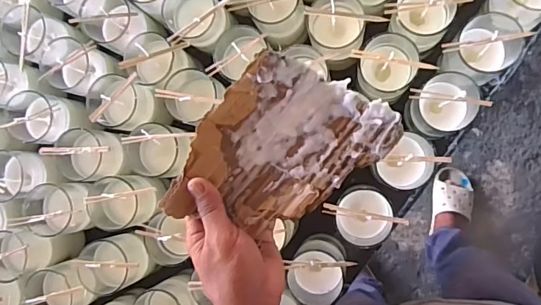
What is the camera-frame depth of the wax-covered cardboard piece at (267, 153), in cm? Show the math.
Edges: (306, 65), (174, 217)
Physical size across the view ≈ 16.9 cm
Size in pixels = √((306 − 174)² + (217 − 65)²) = 201 px
Focal length ≈ 450 px
Depth = focal length × physical size ÷ size in pixels = 450 × 16.9 ÷ 201 = 37.8 cm
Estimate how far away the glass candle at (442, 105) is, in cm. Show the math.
Edges: (406, 126), (478, 85)
Physical size across the view ≈ 10.0 cm
Size in pixels = √((478 − 406)² + (126 − 85)²) = 83 px
Depth = focal length × physical size ÷ size in pixels = 450 × 10.0 ÷ 83 = 54.2 cm
